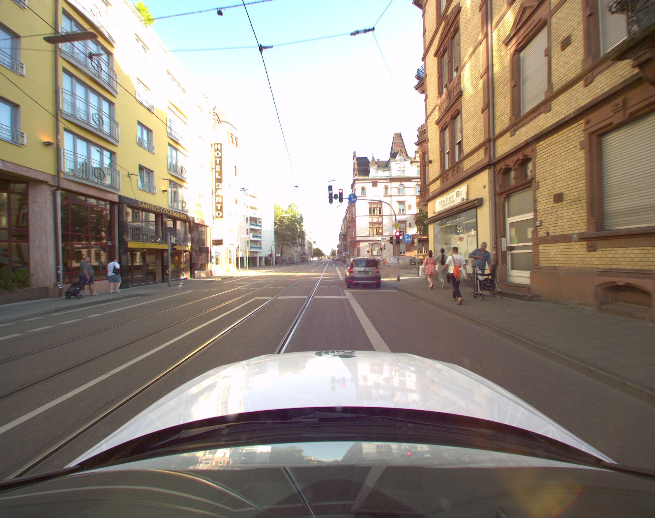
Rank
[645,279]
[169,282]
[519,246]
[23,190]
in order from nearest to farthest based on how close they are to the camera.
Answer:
[645,279], [519,246], [23,190], [169,282]

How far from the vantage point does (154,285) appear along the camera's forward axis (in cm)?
1664

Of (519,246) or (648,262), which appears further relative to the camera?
(519,246)

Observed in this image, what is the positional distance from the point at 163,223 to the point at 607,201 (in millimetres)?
21884

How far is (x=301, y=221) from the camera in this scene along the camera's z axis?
7794cm

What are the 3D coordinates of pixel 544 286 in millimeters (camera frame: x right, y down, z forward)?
(5852, 797, 6742)

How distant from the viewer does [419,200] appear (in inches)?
605

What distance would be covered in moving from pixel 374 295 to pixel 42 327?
34.3 ft

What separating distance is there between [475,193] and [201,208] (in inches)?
883

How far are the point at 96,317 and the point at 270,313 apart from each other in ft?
19.1

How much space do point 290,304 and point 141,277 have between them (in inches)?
635

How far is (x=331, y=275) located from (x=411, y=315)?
1511 centimetres

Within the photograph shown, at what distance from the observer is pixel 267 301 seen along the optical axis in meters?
9.24

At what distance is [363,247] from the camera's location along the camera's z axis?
48.5m

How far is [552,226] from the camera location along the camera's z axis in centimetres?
656

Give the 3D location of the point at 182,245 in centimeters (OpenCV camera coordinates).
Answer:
(-1161, -88, 1901)

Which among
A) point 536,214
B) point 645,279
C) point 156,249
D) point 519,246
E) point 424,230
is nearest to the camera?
point 645,279

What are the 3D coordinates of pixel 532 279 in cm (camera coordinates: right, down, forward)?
(583, 63, 713)

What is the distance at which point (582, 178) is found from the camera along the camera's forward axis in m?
5.73

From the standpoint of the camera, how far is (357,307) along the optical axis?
7.93 m

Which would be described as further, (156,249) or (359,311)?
(156,249)

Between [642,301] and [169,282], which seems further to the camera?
[169,282]

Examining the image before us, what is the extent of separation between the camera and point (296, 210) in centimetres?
7650
